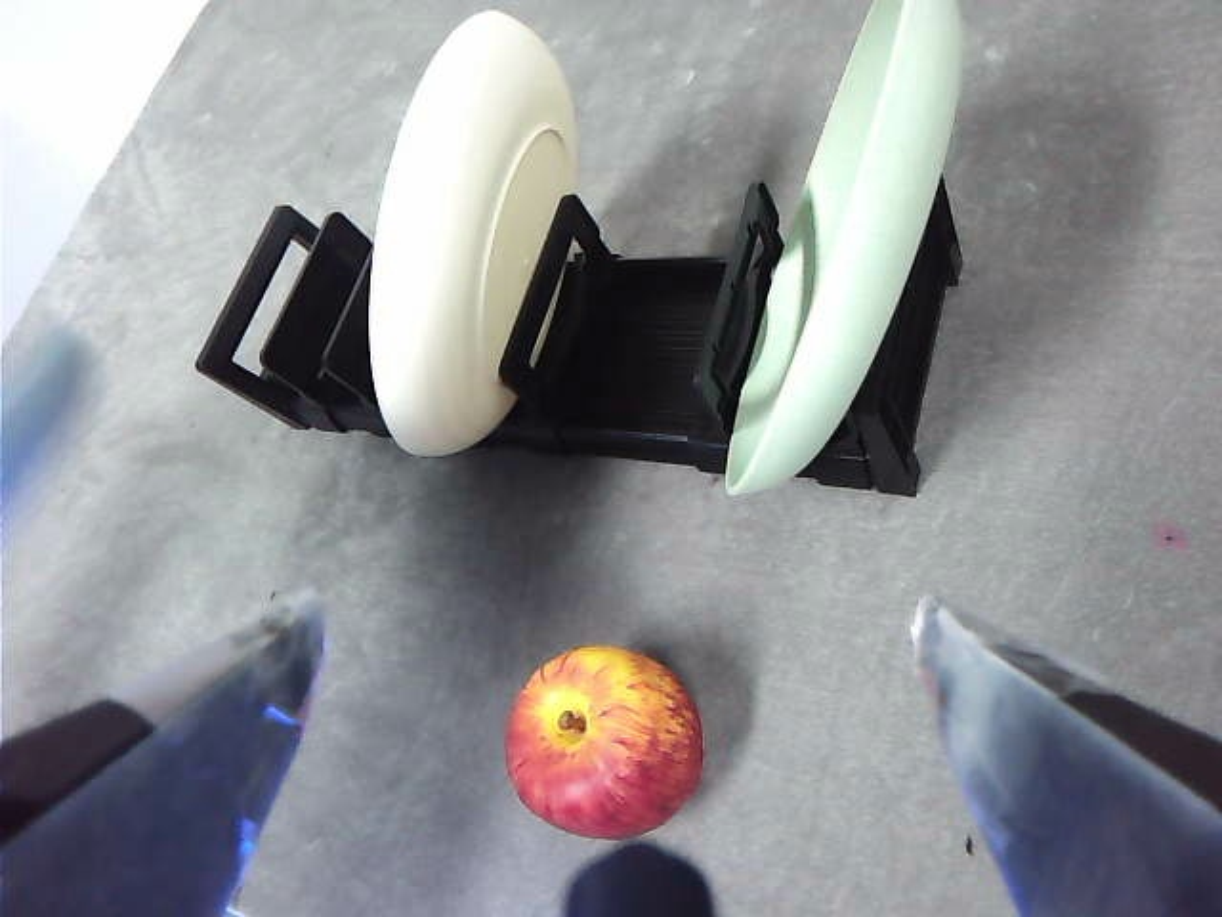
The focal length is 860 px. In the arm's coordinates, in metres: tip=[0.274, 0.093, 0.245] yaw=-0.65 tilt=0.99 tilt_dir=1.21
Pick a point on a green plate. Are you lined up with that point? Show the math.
Green plate: at (850, 230)
Spot straight below the gripper: (878, 841)
Offset right in the image ≈ 0.040 m, ignoring height (the point only appears left of the landing spot because of the viewpoint)
Offset up in the image ≈ 0.124 m
Image right, in the arm's axes = (cos(yaw), sin(yaw)) = (cos(-0.65), sin(-0.65)) = (0.796, -0.605)
Image up, in the arm's axes = (-sin(yaw), cos(yaw)) = (0.605, 0.796)
Move = offset right × image right + offset up × image up = 0.040 × (0.796, -0.605) + 0.124 × (0.605, 0.796) = (0.107, 0.075) m
Goal = tip + move = (0.274, 0.093) + (0.107, 0.075) = (0.381, 0.168) m
Length of the move = √(0.107² + 0.075²) = 0.131 m
Lined up (within 0.02 m)? 0.131 ≥ 0.02, so no
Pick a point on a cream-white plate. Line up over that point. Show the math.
Cream-white plate: at (468, 230)
Spot straight below the gripper: (878, 841)
Offset right in the image ≈ -0.095 m
Offset up in the image ≈ 0.194 m
Image right, in the arm's axes = (cos(yaw), sin(yaw)) = (cos(-0.65), sin(-0.65)) = (0.796, -0.605)
Image up, in the arm's axes = (-sin(yaw), cos(yaw)) = (0.605, 0.796)
Move = offset right × image right + offset up × image up = -0.095 × (0.796, -0.605) + 0.194 × (0.605, 0.796) = (0.042, 0.212) m
Goal = tip + move = (0.274, 0.093) + (0.042, 0.212) = (0.316, 0.305) m
Length of the move = √(0.042² + 0.212²) = 0.216 m
Lined up already (within 0.02 m)? 0.216 ≥ 0.02, so no
